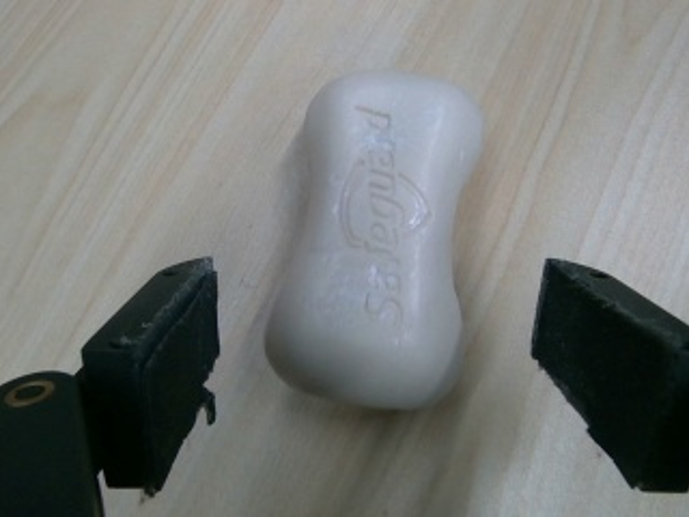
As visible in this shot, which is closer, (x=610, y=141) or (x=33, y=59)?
(x=610, y=141)

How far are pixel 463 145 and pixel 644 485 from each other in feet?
0.282

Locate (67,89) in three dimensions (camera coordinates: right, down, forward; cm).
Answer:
(-10.3, -6.3, 17.1)

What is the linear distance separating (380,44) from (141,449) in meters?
0.149

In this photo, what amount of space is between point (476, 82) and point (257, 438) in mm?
134

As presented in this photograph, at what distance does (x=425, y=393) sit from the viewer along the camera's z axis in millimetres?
114

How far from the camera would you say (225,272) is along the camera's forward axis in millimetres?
149

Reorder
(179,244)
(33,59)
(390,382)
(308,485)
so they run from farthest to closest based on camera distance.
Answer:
(33,59) → (179,244) → (308,485) → (390,382)

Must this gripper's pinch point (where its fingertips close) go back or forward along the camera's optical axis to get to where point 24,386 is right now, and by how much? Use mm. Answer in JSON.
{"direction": "back", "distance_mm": 49}

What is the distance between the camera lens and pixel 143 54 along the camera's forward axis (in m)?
0.172

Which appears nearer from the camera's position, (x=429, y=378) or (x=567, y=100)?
(x=429, y=378)

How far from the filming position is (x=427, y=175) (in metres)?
0.120

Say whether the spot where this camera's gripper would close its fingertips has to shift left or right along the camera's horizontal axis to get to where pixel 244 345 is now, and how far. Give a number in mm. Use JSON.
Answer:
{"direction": "left", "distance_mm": 38}

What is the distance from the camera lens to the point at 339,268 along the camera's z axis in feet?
0.372

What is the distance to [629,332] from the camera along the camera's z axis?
2.88 inches

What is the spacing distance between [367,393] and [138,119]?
0.411 ft

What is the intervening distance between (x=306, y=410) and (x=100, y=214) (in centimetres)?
9.6

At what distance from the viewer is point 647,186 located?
14.5cm

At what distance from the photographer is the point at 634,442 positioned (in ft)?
0.237

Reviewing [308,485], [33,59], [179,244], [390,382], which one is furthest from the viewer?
[33,59]

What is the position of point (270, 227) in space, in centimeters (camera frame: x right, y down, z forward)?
(-2.4, -1.0, 15.1)

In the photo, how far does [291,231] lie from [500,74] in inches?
3.48

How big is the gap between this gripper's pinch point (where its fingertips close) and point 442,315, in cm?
1.8

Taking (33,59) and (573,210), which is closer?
(573,210)

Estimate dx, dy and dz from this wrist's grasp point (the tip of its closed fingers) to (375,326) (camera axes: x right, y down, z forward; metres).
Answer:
(0.000, 0.008, -0.004)

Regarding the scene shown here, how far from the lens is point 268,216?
0.499ft

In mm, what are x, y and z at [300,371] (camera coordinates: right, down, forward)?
(-11, 27, 114)
